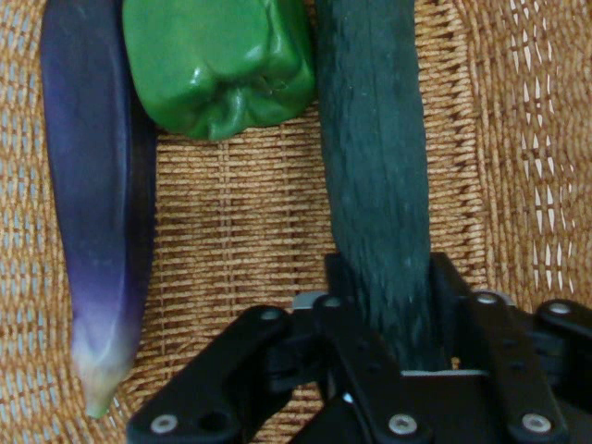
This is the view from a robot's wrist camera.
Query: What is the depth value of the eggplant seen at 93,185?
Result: The camera is 23.4 cm from the eggplant seen at 93,185.
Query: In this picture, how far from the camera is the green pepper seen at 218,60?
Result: I'd say 20.8 cm.
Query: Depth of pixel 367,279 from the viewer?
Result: Around 17.7 cm.
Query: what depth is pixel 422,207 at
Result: Close to 18.0 cm.
